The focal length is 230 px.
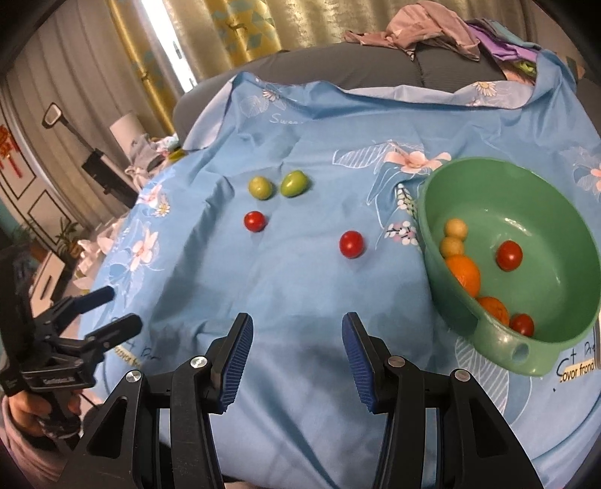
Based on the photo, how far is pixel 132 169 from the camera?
0.626m

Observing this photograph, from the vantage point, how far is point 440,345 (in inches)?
5.83

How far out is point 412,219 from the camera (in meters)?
0.208

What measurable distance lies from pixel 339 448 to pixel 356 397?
4.5 cm

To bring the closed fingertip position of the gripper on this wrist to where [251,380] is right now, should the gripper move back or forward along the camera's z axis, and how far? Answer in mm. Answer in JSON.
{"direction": "forward", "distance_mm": 35}

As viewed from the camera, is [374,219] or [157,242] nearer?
[374,219]

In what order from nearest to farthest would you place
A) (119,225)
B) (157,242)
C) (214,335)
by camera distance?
1. (214,335)
2. (157,242)
3. (119,225)

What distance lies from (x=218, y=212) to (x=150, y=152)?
1.844 ft

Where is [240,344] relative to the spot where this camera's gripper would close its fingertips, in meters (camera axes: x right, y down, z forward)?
(-0.027, 0.001, -0.036)

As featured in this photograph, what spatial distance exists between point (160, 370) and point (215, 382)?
18.3cm

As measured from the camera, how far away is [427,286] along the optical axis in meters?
0.162

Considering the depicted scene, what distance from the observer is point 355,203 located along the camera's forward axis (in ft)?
0.946

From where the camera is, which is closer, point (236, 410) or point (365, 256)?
point (236, 410)

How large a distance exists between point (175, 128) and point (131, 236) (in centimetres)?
45.9

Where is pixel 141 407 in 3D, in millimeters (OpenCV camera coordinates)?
(-50, 47, 49)

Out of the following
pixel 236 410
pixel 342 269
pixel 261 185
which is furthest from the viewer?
pixel 261 185

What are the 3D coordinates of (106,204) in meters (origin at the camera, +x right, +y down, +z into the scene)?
(-1.609, -0.451, 1.401)

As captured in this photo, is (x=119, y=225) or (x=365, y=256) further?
(x=119, y=225)

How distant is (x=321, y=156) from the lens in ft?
1.101

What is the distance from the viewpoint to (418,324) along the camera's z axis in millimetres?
150

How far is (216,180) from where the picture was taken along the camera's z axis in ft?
1.202

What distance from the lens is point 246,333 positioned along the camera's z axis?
105 millimetres

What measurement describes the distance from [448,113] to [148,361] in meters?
0.729

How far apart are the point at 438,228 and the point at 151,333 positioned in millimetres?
325

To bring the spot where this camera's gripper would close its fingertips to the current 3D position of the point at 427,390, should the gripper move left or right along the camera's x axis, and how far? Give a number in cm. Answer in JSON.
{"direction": "right", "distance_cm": 4.3}

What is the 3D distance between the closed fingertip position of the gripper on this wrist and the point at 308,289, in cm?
10.3

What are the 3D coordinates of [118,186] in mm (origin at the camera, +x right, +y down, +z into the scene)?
(-1109, -440, 1054)
